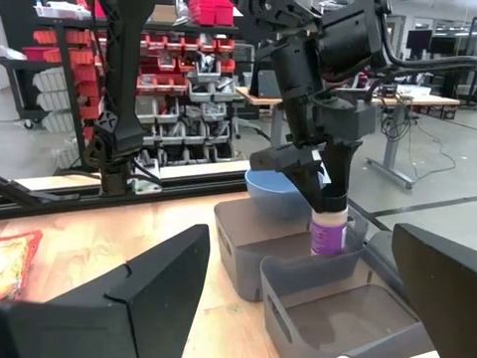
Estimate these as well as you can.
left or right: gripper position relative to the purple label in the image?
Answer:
Left
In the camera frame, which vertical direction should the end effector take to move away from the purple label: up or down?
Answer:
Up
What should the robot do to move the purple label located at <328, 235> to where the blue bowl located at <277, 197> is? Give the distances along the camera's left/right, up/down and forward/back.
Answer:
2.5 in to the left, then 1.7 in up, then 4.6 in forward
